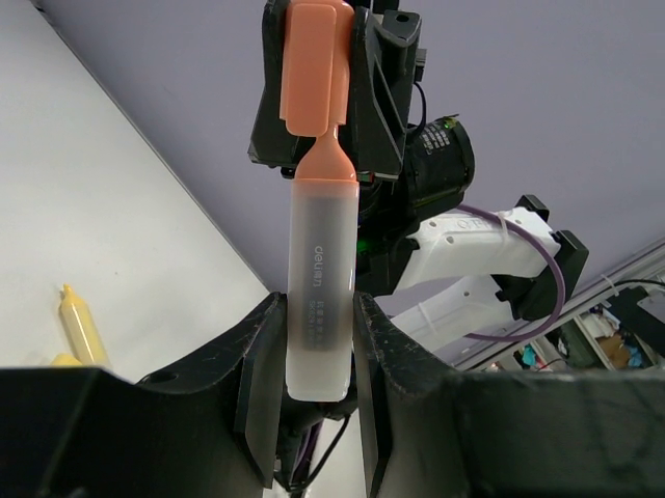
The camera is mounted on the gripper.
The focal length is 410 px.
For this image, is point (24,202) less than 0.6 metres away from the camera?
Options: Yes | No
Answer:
Yes
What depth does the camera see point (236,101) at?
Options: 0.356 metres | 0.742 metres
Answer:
0.742 metres
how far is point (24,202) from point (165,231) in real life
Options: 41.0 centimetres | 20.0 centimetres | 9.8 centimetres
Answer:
20.0 centimetres
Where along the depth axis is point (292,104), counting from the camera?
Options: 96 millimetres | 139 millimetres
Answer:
139 millimetres
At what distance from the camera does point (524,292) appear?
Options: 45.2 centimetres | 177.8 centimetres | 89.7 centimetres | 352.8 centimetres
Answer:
45.2 centimetres
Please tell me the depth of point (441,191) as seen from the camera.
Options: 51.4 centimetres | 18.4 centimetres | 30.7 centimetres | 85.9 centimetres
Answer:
30.7 centimetres
